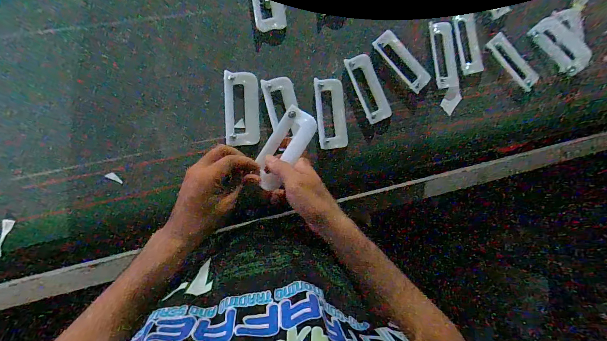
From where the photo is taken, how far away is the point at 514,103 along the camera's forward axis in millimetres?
570

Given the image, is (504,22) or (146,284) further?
(504,22)

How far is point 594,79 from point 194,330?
86.7 centimetres

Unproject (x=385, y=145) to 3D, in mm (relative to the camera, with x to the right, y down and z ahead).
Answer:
(149, -45, 537)

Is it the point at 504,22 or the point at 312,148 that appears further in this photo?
the point at 504,22

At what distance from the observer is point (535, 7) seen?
1.822 feet

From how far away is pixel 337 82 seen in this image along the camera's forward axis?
1.707ft

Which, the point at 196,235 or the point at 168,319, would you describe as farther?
the point at 196,235

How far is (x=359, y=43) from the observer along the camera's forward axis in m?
0.53

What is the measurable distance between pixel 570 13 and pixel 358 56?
1.393ft

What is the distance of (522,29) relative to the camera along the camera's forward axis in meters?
0.57

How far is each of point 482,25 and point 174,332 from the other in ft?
2.27

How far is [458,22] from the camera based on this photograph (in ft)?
1.79

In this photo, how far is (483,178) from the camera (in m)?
0.51

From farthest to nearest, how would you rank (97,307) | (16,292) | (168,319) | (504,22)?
(504,22)
(16,292)
(97,307)
(168,319)

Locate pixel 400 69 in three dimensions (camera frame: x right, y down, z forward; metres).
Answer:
(0.177, -0.185, 0.540)

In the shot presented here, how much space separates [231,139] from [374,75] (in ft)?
0.90

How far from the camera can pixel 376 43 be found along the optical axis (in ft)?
1.74

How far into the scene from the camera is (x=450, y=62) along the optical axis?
0.55m

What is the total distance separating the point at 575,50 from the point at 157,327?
32.44 inches

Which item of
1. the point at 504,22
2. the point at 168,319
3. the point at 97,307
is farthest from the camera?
the point at 504,22

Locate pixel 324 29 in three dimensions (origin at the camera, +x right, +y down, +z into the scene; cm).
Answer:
(3.7, -25.2, 52.6)

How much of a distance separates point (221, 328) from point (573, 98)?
2.675 ft
